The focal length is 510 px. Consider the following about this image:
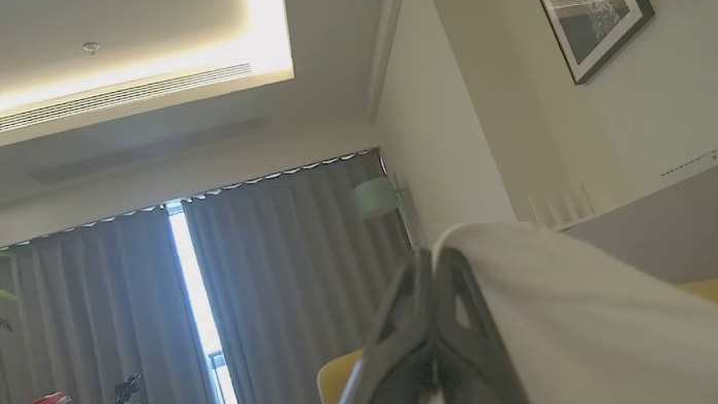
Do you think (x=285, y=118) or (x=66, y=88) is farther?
(x=285, y=118)

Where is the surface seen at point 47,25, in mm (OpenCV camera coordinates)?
(-1371, -782, 2426)

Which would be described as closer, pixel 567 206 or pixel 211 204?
pixel 567 206

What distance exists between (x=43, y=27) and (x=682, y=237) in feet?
8.758

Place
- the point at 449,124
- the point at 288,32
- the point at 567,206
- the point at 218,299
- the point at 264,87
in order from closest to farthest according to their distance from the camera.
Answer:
the point at 567,206, the point at 449,124, the point at 288,32, the point at 264,87, the point at 218,299

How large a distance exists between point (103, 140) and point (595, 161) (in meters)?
2.827

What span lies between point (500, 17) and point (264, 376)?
8.785 feet

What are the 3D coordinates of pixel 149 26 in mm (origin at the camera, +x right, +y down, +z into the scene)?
(-993, -842, 2588)

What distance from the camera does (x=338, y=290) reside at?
11.955 feet

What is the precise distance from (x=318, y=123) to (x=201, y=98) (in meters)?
0.999

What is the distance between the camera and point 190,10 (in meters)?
2.556

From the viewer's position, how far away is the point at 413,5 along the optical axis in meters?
2.323

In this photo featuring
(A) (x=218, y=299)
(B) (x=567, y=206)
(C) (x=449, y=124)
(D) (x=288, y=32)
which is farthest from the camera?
(A) (x=218, y=299)

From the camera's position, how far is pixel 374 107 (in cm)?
368.4

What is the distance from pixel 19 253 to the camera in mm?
3580

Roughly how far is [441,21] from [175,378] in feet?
9.064

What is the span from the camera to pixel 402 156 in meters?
3.291

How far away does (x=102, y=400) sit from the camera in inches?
130.67

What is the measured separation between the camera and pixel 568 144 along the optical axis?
6.092 ft

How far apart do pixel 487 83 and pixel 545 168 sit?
0.418 meters

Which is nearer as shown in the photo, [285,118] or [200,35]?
[200,35]

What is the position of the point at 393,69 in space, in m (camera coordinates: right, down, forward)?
(0.203, -0.760, 2.934)

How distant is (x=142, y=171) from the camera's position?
12.202ft
